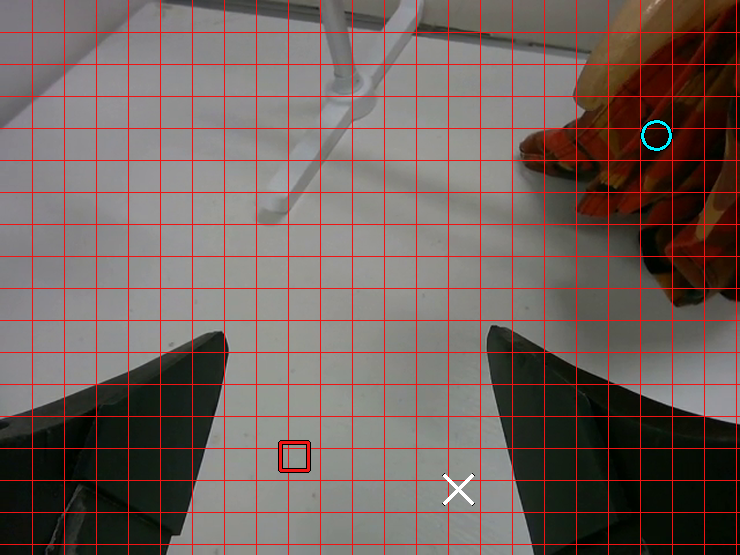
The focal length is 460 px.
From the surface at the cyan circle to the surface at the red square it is 32.3 centimetres.
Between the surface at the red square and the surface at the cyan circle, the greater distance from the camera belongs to the surface at the red square.
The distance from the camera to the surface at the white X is 31.9 centimetres.
